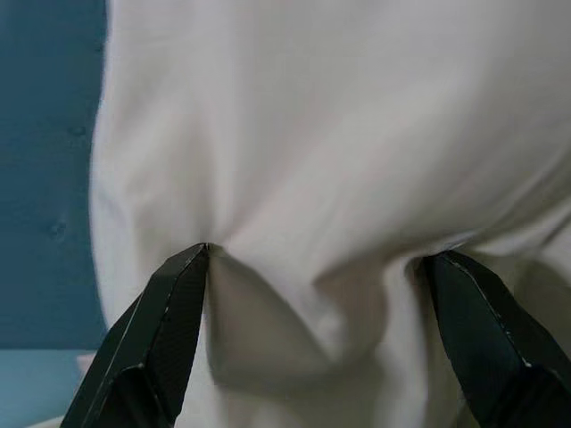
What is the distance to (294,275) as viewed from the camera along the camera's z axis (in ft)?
0.298

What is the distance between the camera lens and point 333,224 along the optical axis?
89mm

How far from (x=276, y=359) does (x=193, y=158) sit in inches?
2.41

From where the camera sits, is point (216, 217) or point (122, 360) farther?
point (216, 217)

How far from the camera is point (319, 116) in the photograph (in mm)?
87

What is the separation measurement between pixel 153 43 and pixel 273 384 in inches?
4.10

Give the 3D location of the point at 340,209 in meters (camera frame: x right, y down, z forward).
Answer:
(0.013, 0.000, 0.087)

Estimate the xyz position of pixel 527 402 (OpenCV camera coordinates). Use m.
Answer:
(0.046, 0.037, 0.069)

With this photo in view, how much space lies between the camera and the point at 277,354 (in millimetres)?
100

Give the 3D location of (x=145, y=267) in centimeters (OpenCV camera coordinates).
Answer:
(-4.1, 1.7, 10.5)

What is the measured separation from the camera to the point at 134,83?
10.7 cm

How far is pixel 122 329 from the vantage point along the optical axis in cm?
7.5

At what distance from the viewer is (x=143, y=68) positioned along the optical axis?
106mm

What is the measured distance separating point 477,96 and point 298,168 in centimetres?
4.2

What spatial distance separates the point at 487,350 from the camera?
0.079m

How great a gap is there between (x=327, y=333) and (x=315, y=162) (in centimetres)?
4.6

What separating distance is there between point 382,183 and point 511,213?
0.035 meters

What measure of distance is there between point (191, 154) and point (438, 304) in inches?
2.88

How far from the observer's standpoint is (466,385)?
0.284ft

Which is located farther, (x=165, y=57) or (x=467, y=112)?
(x=165, y=57)
